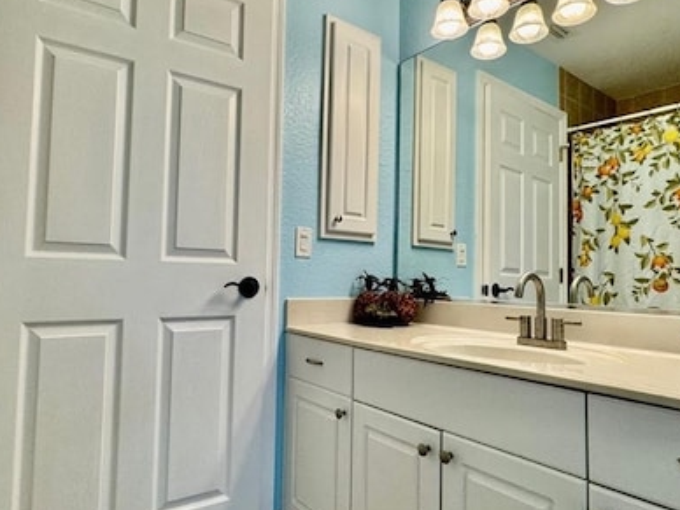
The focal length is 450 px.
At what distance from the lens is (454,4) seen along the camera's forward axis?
5.92ft

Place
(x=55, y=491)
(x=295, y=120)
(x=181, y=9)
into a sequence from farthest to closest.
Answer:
1. (x=295, y=120)
2. (x=181, y=9)
3. (x=55, y=491)

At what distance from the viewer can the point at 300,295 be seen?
1733 mm

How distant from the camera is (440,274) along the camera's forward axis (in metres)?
1.89

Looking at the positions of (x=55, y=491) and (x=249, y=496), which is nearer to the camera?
(x=55, y=491)

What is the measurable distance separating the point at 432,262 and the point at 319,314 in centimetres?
54

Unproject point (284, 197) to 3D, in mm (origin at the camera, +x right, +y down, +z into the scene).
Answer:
(-209, -219, 1699)

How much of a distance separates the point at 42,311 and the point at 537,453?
4.17 ft

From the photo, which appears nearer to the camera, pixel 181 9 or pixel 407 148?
pixel 181 9

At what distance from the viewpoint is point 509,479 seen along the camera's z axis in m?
0.93

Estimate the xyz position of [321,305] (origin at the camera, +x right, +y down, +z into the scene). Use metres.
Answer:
(-0.07, 0.20, 1.77)

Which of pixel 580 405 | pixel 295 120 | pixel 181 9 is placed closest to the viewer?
pixel 580 405

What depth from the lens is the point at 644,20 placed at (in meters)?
1.36

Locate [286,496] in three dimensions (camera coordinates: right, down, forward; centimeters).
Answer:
(-19, 87, 161)

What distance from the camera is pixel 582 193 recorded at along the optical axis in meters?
1.47

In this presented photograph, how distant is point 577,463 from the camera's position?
82cm

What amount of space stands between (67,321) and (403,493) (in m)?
1.03

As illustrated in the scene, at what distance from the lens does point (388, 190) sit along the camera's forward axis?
2.03 metres

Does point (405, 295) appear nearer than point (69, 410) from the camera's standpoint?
No

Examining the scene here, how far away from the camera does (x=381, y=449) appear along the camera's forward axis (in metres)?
1.23

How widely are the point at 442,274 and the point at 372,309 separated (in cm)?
37

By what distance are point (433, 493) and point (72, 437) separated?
3.26 ft

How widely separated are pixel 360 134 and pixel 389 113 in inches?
10.1
